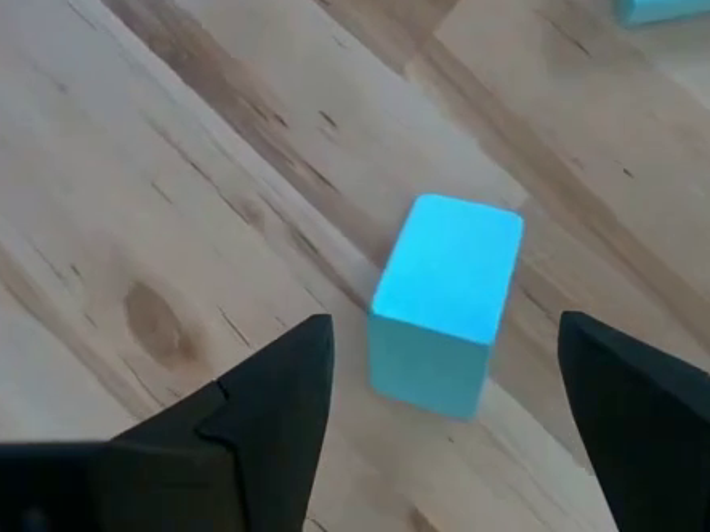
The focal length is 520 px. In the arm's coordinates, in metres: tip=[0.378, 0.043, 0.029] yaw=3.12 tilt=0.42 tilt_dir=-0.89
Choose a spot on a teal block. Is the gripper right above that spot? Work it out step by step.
Teal block: at (444, 298)
Going straight down, the gripper lands at: (461, 324)
Offset right in the picture ≈ -0.004 m
Offset up in the picture ≈ 0.005 m
Picture right, in the arm's axes = (cos(yaw), sin(yaw)) = (cos(3.12), sin(3.12)) = (-1.000, 0.022)
Picture up, in the arm's axes = (-sin(yaw), cos(yaw)) = (-0.022, -1.000)
Move = offset right * picture right + offset up * picture up = -0.004 * (-1.000, 0.022) + 0.005 * (-0.022, -1.000) = (0.004, -0.005) m
New position = tip + move = (0.378, 0.043) + (0.004, -0.005) = (0.382, 0.038) m
Length of the move = sqrt(0.004^2 + (-0.005)^2) = 0.006 m
Lined up (within 0.02 m)? 0.006 < 0.02, so yes
